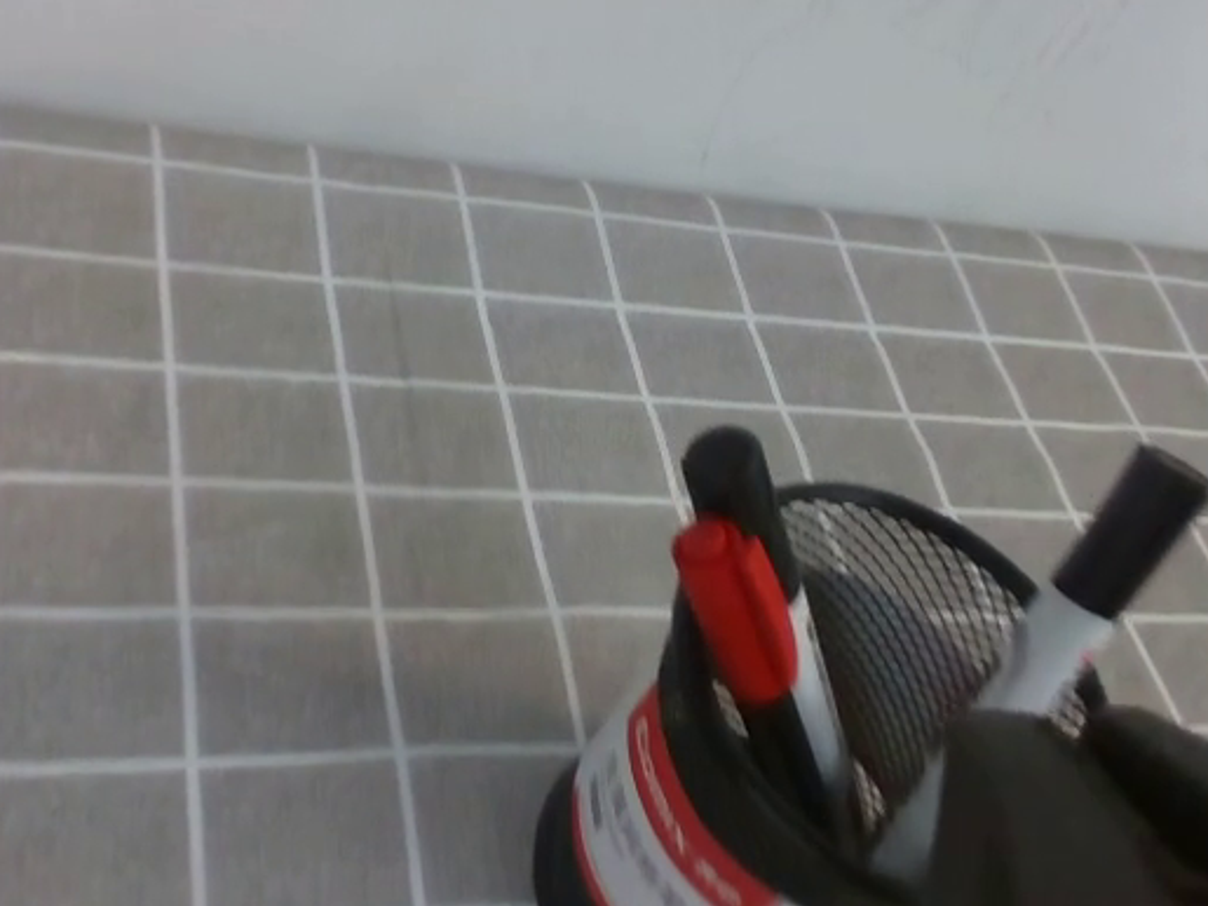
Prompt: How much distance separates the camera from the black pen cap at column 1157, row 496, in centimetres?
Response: Close to 26.5cm.

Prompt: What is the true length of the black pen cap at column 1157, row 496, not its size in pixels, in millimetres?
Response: 32mm end to end.

